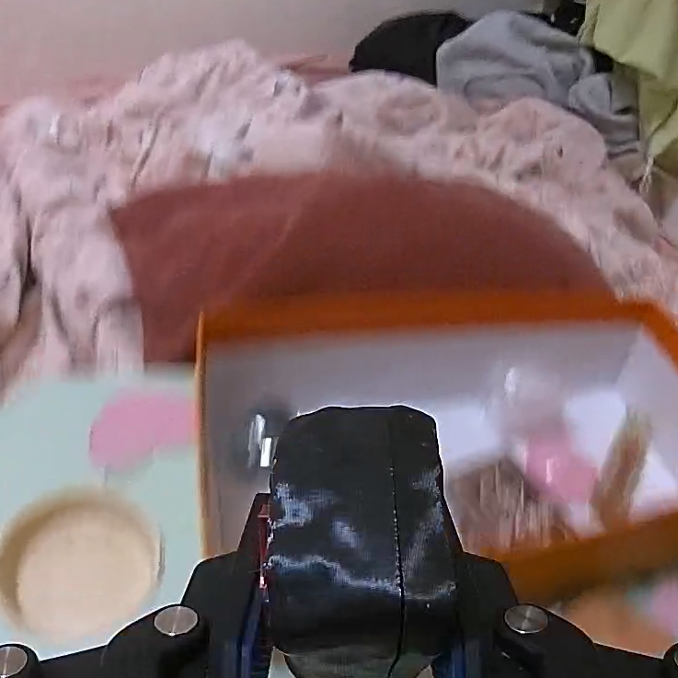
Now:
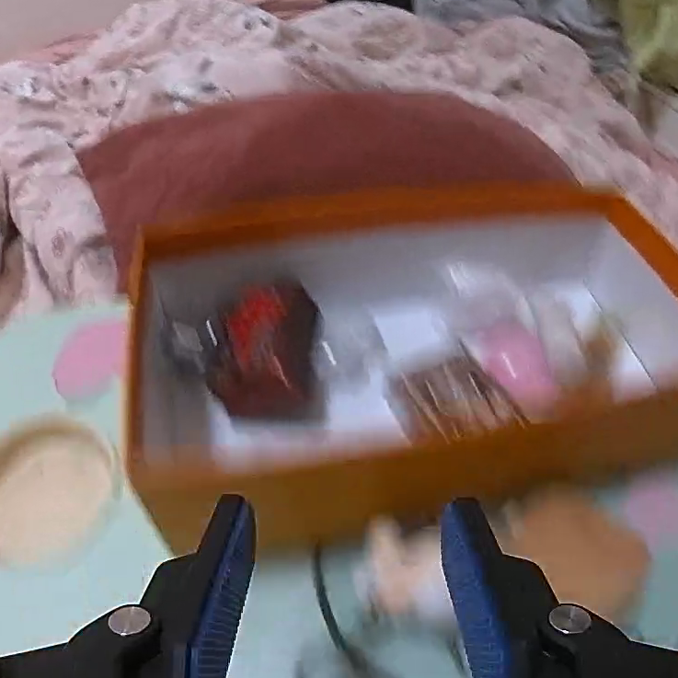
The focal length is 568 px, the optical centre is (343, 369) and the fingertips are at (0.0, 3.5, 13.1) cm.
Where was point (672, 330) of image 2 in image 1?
out of view
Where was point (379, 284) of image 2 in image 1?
[426, 383]
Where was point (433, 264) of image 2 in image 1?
[477, 366]
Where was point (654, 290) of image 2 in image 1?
out of view
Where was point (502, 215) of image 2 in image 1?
[543, 321]
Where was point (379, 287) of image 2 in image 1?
[426, 386]
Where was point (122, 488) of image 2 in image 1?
[166, 571]
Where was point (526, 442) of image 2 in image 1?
[567, 548]
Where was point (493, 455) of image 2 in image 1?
[536, 560]
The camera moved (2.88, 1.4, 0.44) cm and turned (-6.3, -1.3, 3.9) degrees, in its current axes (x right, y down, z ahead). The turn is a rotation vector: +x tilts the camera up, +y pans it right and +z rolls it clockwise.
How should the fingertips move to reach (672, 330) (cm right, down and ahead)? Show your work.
Match in image 1: out of view, so can't triangulate
Estimated depth ≈ 23.8 cm
Right of the camera ≈ 15.7 cm
Down from the camera ≈ -1.9 cm
From the fingertips = (right, down, depth) − fingertips = (15.7, -1.9, 23.8) − (0.0, 3.5, 13.1) = (15.7, -5.4, 10.7) cm
If I closed now, would that point be between the fingertips? no
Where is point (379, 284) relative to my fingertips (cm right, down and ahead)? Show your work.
Match in image 1: (426, 383)
Lens distortion: small
Without the rotation = (426, 383) rotated by (6.3, 1.3, -3.9) degrees = (438, 314)
Parallax in x = 438 − 379 = 59 px
Pixels from centre = 438 − 343 = 95 px
Depth = (focal length × move right − pixels from centre × move ahead) ÷ parallax = (568 × 2.88 − 95 × 0.44) ÷ 59 = (1635.84 − 41.8) ÷ 59 = 1594.04 ÷ 59 = 27.0 cm
Right of the camera = (x − centre x) × depth ÷ focal length = (379 − 343) × 27.0 ÷ 568 = 1.7 cm
Down from the camera = (y − centre y) × depth ÷ focal length = (284 − 369) × 27.0 ÷ 568 = -4.0 cm
From the fingertips = (right, down, depth) − fingertips = (1.7, -4.0, 27.0) − (0.0, 3.5, 13.1) = (1.7, -7.5, 13.9) cm
If I closed now, would that point be between the fingertips? no
